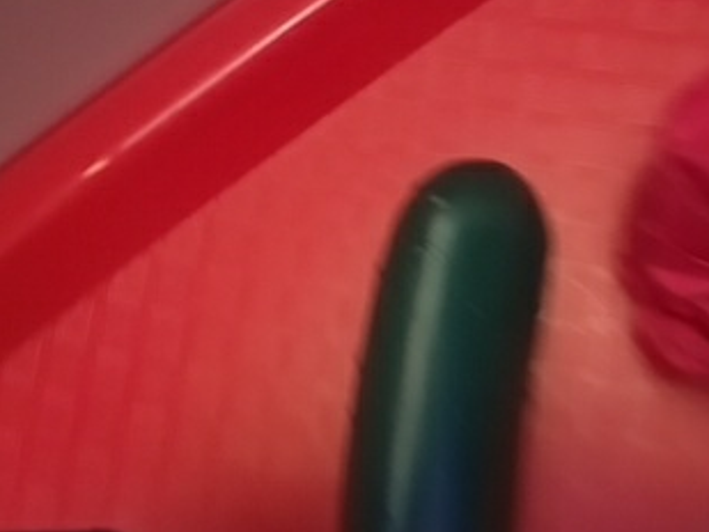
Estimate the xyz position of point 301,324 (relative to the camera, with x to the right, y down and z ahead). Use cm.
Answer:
(-0.9, 1.0, 12.7)

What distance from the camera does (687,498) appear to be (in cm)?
11.3

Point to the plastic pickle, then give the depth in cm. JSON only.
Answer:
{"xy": [441, 436], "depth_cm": 10.8}

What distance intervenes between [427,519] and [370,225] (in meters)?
0.05

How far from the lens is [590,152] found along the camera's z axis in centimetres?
12.3

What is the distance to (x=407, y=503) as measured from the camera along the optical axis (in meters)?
0.11

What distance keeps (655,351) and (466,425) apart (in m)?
0.03

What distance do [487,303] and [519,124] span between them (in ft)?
0.11

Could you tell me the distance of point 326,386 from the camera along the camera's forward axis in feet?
0.41

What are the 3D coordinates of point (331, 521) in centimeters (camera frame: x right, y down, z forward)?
(-0.4, 4.1, 12.2)

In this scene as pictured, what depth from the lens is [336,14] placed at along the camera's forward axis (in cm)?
12.5

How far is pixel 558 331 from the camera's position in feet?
0.39

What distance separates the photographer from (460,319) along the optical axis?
0.11 meters

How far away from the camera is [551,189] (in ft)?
0.40

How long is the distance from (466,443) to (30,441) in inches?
2.97
